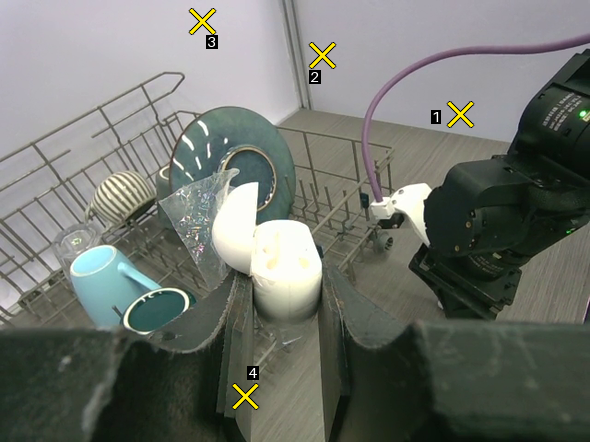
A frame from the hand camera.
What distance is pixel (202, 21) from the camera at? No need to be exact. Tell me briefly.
That's 29 inches.
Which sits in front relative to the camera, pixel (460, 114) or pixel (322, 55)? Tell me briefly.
That's pixel (460, 114).
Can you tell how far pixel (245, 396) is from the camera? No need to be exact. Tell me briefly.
4 inches, roughly.
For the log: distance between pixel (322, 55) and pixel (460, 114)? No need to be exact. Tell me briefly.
Around 15 inches.
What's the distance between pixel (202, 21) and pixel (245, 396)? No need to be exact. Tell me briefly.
Looks like 31 inches.
